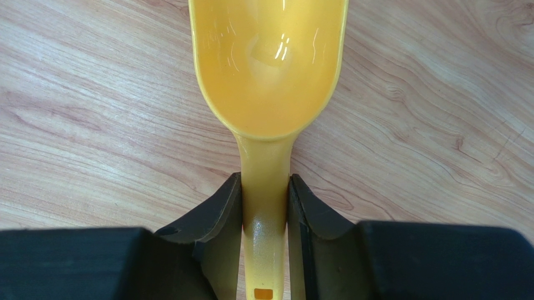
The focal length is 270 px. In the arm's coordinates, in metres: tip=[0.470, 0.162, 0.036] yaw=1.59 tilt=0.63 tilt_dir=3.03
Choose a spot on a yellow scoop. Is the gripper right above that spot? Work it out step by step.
Yellow scoop: at (268, 42)
Spot straight below the gripper: (262, 180)
Gap right in the image ≈ 0.001 m
Gap up in the image ≈ 0.070 m
Image right, in the arm's axes = (cos(yaw), sin(yaw)) = (cos(1.59), sin(1.59)) = (-0.019, 1.000)
Image up, in the arm's axes = (-sin(yaw), cos(yaw)) = (-1.000, -0.019)
Move = gap right × image right + gap up × image up = 0.001 × (-0.019, 1.000) + 0.070 × (-1.000, -0.019) = (-0.070, 0.000) m
New position = tip + move = (0.470, 0.162) + (-0.070, 0.000) = (0.400, 0.162) m
Length of the move = √((-0.070)² + 0.000²) = 0.070 m
Lined up (within 0.02 m)? 0.070 ≥ 0.02, so no
